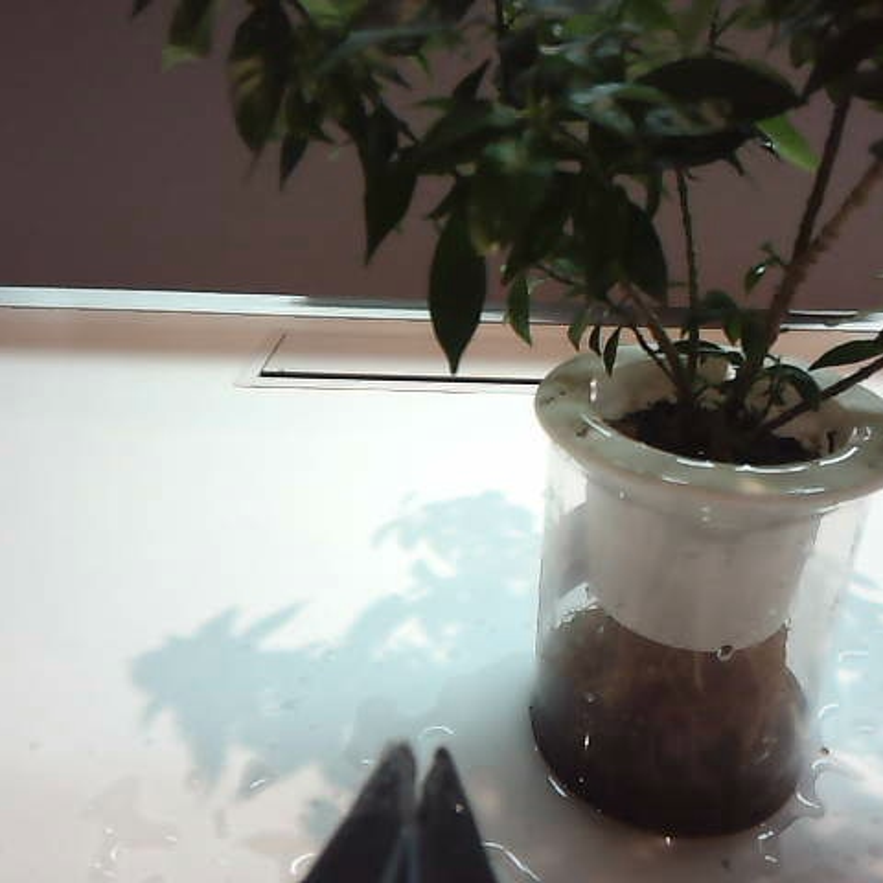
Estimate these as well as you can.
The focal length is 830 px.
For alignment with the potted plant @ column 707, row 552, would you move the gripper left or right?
right
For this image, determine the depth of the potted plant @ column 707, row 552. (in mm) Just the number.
235
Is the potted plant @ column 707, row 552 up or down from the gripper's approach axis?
down
